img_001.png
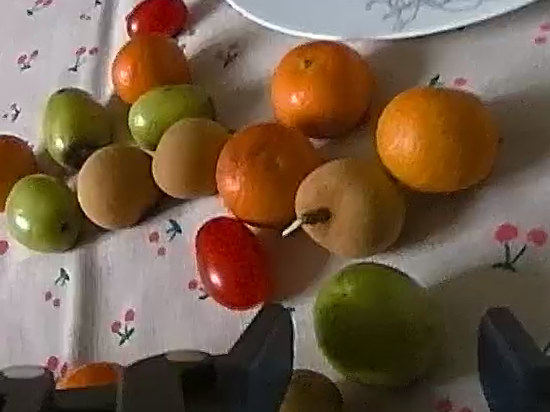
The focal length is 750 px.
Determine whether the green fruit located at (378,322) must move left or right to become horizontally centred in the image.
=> left
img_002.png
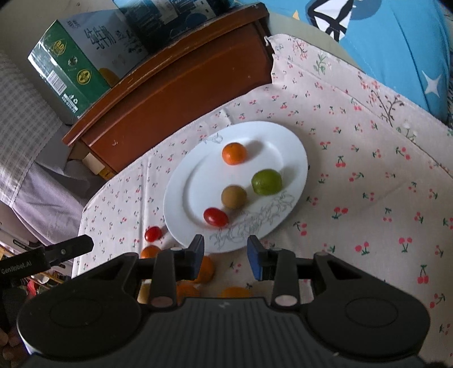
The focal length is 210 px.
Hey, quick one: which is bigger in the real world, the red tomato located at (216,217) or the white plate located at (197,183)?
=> the white plate
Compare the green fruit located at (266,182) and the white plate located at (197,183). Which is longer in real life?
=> the white plate
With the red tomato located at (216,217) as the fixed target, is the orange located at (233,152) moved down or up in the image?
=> down
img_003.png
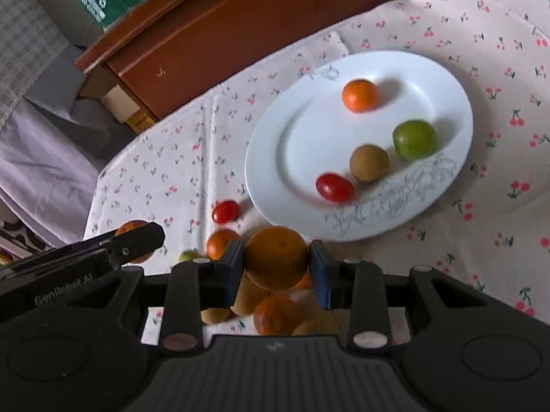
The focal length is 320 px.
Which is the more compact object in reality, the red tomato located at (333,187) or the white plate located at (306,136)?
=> the red tomato
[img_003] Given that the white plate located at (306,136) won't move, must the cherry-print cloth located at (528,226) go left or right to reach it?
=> left
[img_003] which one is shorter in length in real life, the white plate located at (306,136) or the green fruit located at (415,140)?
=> the green fruit
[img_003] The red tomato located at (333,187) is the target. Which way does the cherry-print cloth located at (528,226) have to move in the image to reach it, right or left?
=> left
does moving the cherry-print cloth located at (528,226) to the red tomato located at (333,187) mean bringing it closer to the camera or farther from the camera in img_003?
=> farther
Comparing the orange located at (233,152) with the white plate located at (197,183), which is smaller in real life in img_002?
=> the orange
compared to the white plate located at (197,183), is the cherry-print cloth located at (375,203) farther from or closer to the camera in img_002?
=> closer
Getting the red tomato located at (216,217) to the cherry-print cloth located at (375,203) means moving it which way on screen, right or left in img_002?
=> right
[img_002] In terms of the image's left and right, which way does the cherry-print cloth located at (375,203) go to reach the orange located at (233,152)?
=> left
